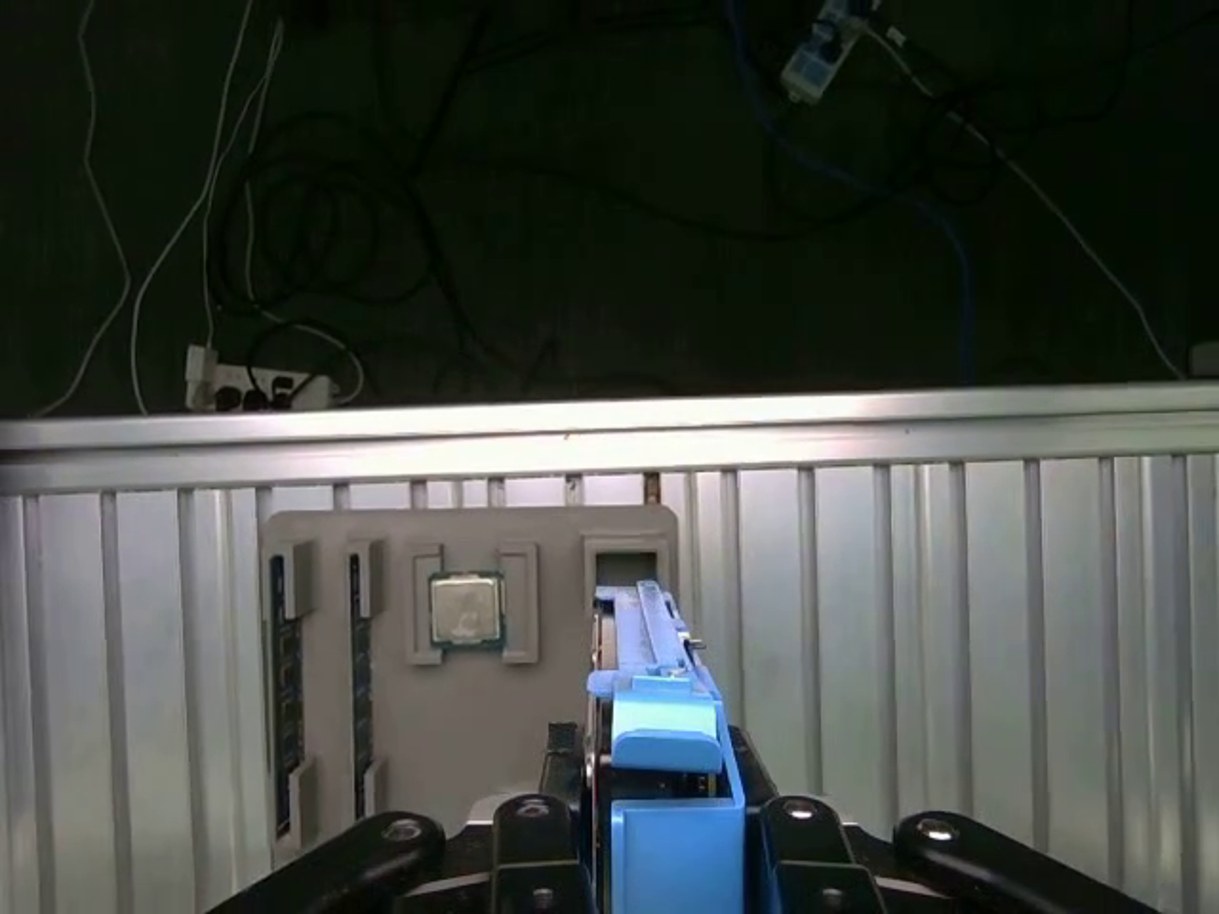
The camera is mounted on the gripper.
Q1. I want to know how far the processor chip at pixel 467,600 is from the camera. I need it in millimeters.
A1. 367 mm

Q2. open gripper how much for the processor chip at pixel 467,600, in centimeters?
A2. 3.4 cm

